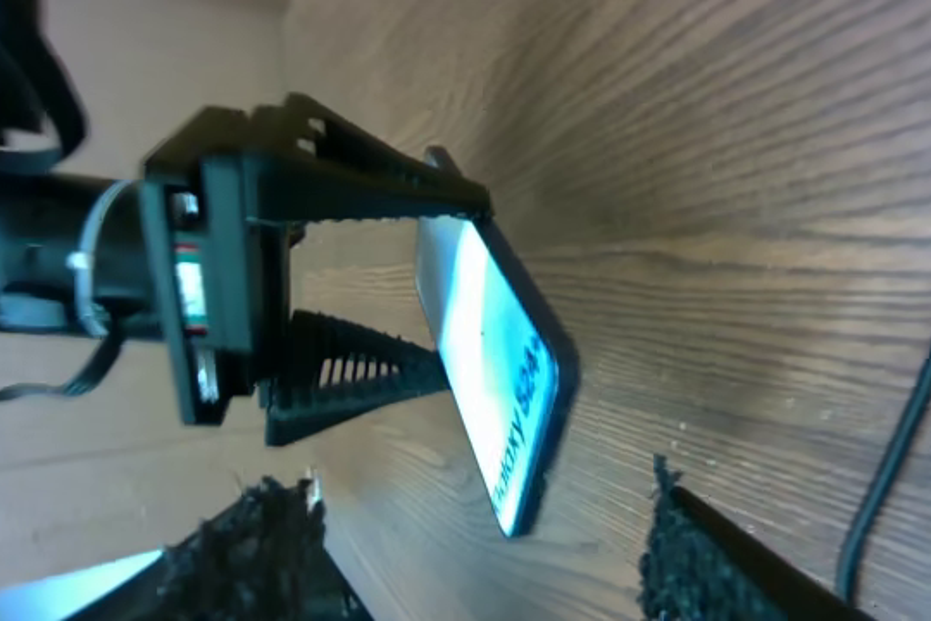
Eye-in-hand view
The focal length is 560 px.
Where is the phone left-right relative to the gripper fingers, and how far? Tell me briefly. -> Probably 0.6 cm to the right.
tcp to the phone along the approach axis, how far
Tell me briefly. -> 7.2 cm more.
